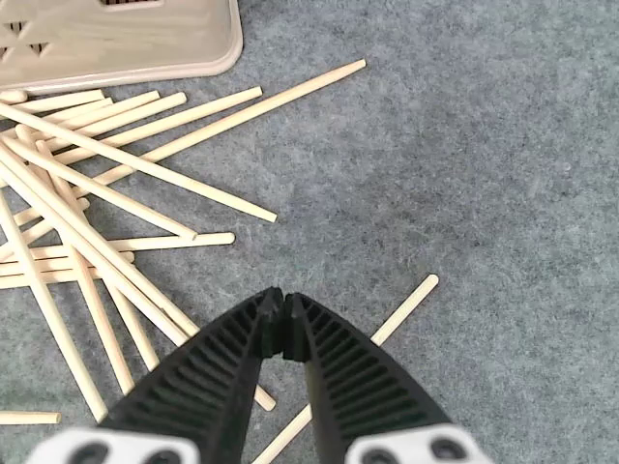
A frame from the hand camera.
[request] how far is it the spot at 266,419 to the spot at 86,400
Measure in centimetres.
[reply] About 8.2 centimetres apart.
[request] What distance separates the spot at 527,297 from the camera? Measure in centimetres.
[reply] About 22.3 centimetres.
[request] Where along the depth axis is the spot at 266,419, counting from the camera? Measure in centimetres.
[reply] I'd estimate 20.6 centimetres.
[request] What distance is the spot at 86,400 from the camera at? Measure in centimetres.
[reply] Approximately 20.0 centimetres.
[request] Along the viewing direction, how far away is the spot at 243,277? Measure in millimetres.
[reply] The spot at 243,277 sits about 212 millimetres away.
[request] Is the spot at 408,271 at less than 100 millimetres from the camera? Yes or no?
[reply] no
